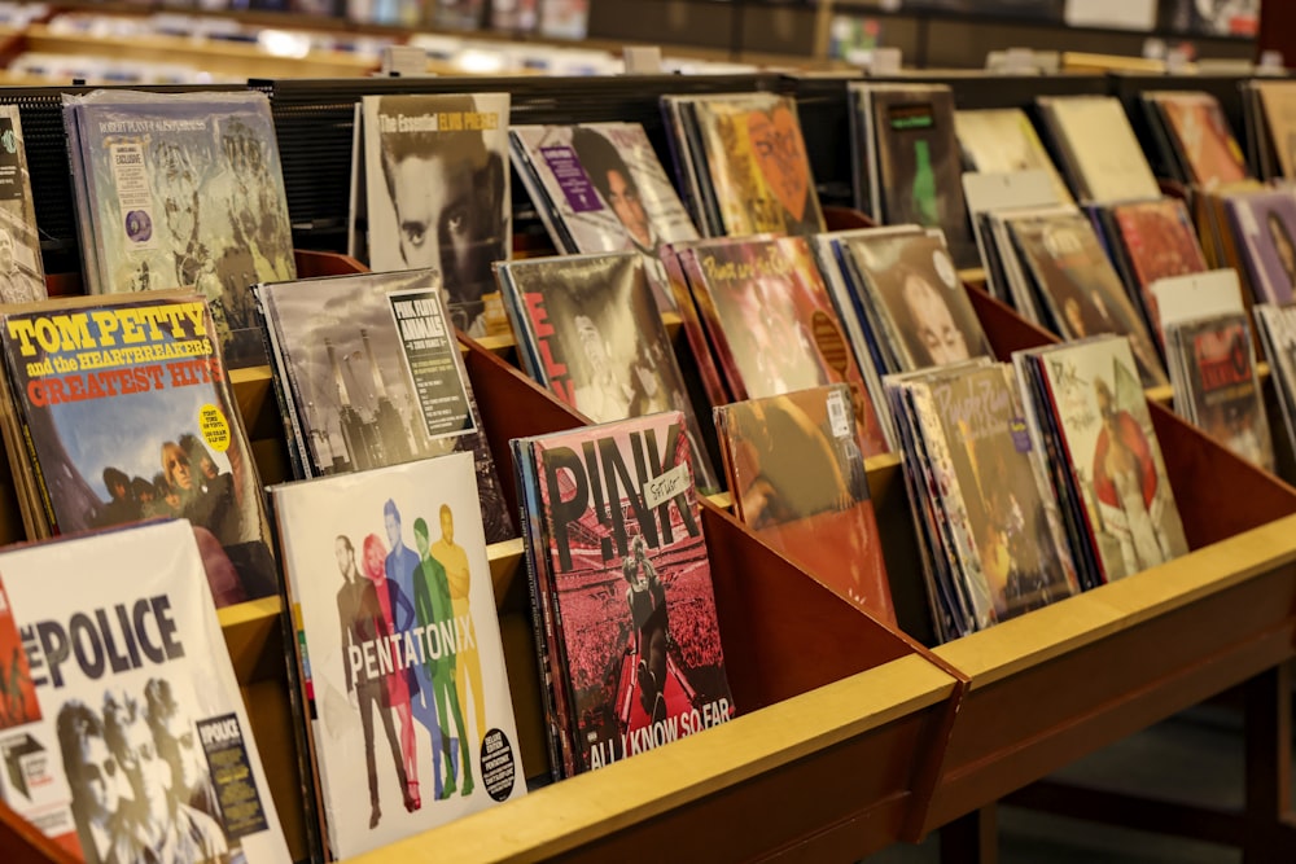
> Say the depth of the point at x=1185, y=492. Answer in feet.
Around 8.2 feet
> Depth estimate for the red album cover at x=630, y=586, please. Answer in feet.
Around 6.3 feet
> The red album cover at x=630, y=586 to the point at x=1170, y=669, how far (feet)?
Around 2.1 feet
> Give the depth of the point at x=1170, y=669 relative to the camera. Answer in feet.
Around 7.2 feet
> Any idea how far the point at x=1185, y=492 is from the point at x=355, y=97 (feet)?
Around 3.5 feet
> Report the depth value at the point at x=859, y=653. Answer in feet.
Around 6.2 feet
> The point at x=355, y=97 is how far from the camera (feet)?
Around 7.1 feet
